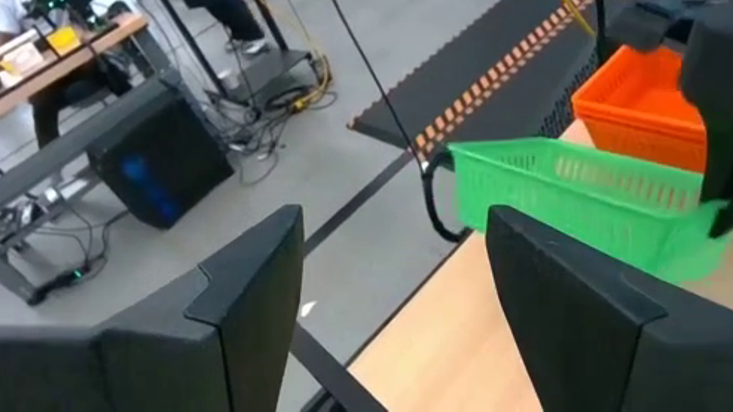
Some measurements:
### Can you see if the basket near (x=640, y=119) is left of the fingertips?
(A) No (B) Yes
A

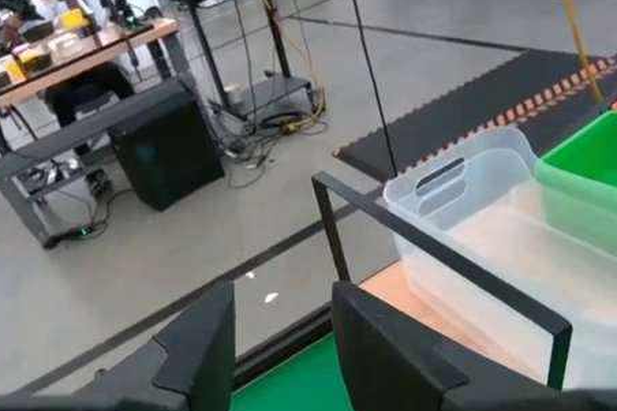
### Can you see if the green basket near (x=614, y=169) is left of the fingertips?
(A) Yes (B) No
B

